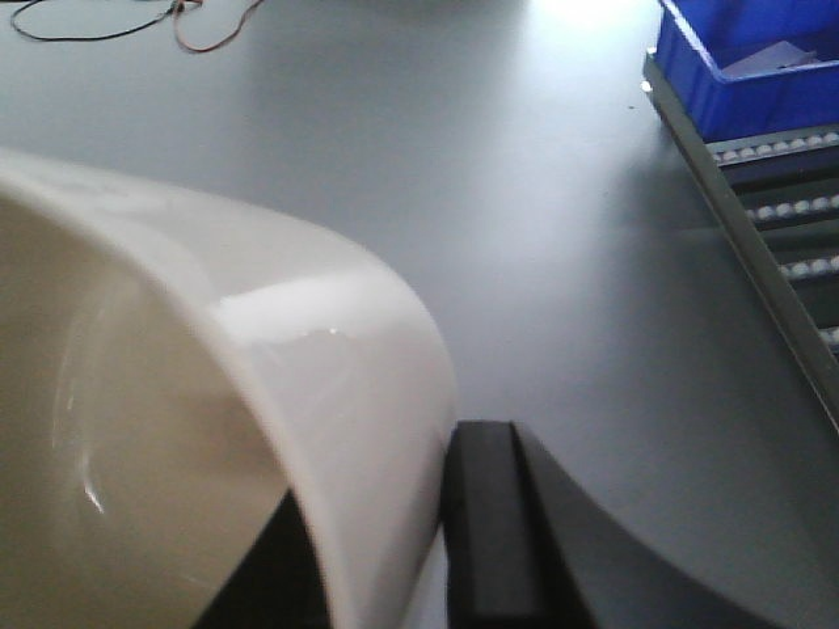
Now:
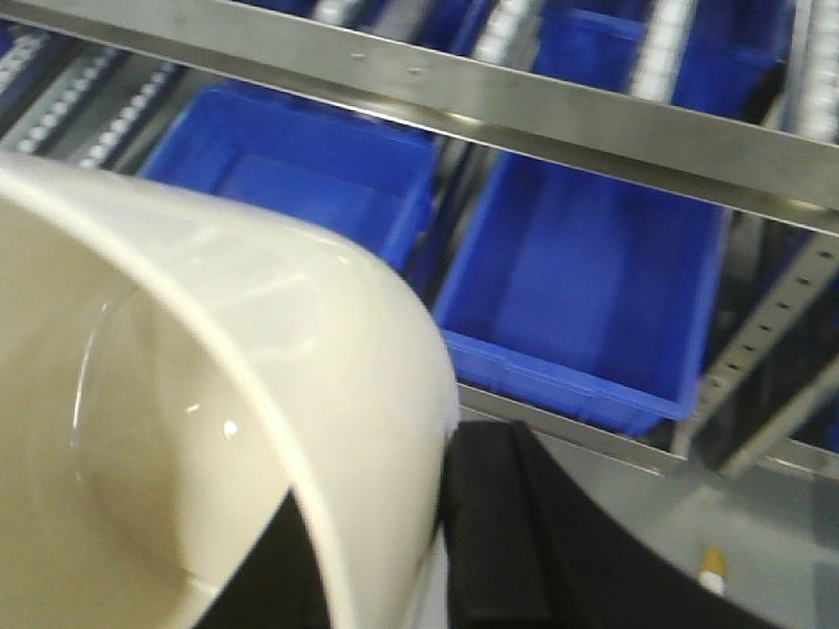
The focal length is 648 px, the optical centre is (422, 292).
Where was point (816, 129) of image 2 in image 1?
out of view
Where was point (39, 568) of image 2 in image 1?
[219, 486]
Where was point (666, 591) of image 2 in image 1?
on the gripper
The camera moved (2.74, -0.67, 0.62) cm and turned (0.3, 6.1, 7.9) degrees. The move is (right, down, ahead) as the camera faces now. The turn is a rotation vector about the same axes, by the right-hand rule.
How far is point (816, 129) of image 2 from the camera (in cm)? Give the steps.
In image 1: out of view, so can't triangulate
Depth ~ 57.3 cm
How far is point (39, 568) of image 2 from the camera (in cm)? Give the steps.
In image 1: (219, 486)
Lens distortion: small
Without the rotation = (219, 486) rotated by (-0.3, -6.1, -7.9) degrees = (171, 529)
Shift in x = 171 - 39 = 132 px
Pixels from centre = 171 - 422 = -251 px
Depth = (focal length * move right - pixels from centre * move ahead) / shift = (648 * 2.74 - (-251) * 0.62) / 132 = (1775.52 - (-155.62)) / 132 = 1931.14 / 132 = 14.6 cm
